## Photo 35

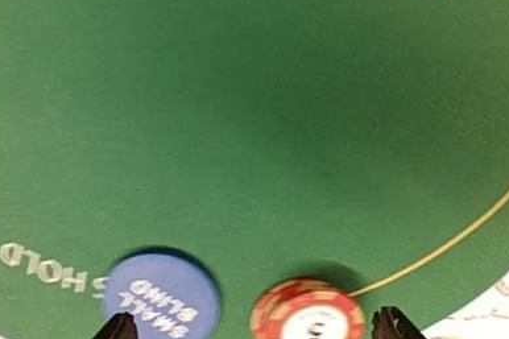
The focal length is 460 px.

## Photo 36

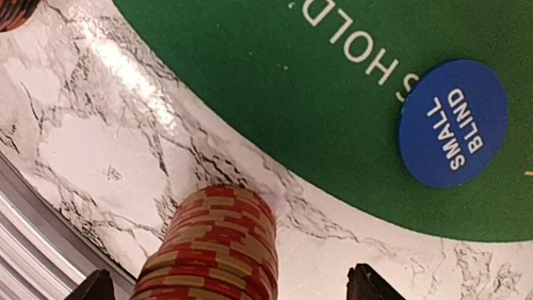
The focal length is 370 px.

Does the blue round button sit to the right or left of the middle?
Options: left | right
right

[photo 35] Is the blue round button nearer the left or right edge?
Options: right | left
left

